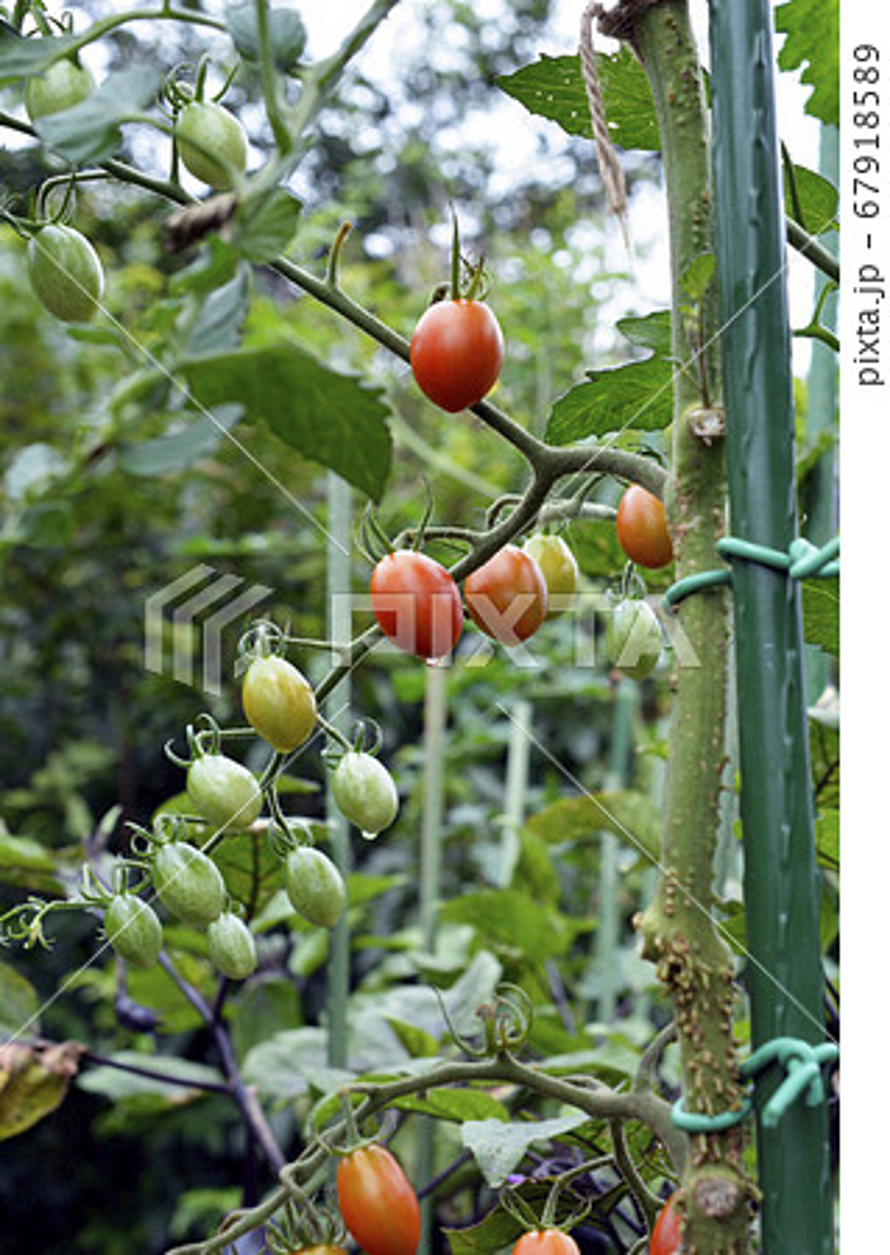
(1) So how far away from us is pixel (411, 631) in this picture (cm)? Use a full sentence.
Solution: From the viewpoint of this photo, pixel (411, 631) is 62 centimetres away.
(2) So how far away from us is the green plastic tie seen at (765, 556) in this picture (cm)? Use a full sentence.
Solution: Measured from the camera, the green plastic tie seen at (765, 556) is 58 centimetres away.
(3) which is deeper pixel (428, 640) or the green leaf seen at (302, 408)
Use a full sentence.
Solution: Between pixel (428, 640) and the green leaf seen at (302, 408), the greater distance from the camera belongs to pixel (428, 640).
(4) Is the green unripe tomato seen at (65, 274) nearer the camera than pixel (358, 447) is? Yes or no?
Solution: no
